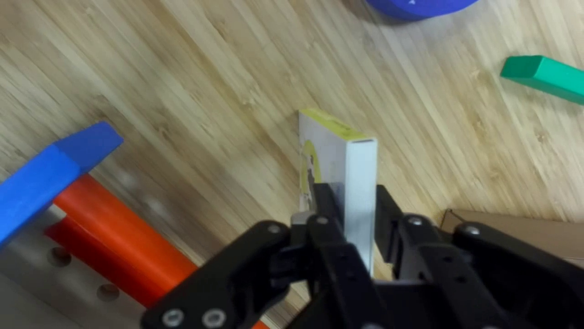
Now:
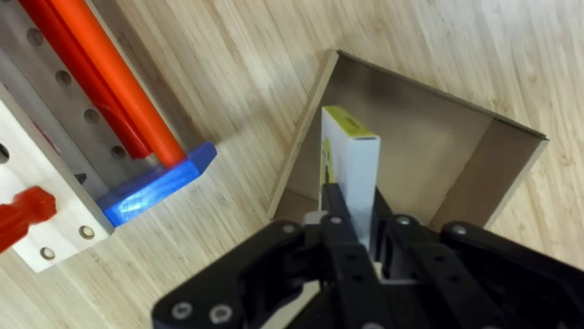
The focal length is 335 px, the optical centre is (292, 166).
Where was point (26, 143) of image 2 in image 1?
out of view
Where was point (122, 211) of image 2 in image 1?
out of view
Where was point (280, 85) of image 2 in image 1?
hidden
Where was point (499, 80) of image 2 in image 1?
out of view
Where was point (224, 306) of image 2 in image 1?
on the gripper
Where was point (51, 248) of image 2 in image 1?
out of view
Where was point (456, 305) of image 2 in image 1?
on the gripper
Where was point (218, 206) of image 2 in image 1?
out of view
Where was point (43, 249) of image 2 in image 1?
out of view
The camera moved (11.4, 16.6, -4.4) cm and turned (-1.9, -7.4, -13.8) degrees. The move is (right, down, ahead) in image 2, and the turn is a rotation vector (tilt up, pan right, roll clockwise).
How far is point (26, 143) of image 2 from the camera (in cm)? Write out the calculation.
In image 1: out of view, so can't triangulate
Depth by eye ≈ 21.4 cm
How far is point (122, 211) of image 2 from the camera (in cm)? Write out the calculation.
In image 1: out of view, so can't triangulate
Depth by eye ≈ 24.4 cm
